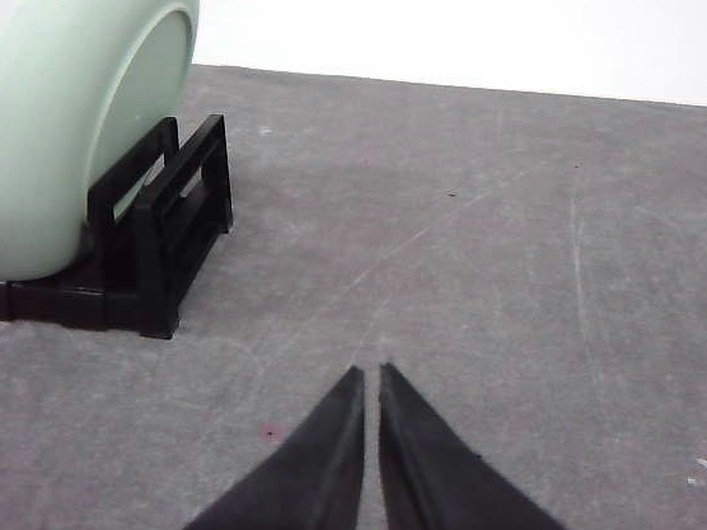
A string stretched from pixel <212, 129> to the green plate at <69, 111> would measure 12 cm.
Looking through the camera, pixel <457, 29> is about 65 cm away.
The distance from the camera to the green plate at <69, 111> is 22 cm.
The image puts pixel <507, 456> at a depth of 25 cm.
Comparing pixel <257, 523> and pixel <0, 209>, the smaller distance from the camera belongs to pixel <257, 523>.
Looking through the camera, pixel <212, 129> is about 34 cm away.
